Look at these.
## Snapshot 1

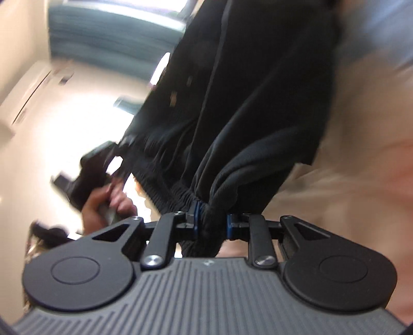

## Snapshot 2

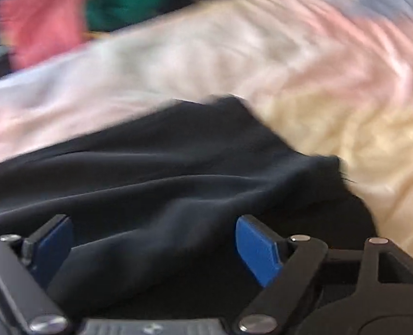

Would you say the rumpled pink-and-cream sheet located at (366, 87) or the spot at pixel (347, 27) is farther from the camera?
The spot at pixel (347, 27)
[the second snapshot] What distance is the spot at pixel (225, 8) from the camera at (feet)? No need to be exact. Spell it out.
Two feet
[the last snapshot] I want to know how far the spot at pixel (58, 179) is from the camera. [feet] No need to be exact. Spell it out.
One foot
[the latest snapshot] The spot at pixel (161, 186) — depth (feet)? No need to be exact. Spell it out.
One foot
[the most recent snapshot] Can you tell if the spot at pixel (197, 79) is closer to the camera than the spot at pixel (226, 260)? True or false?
False
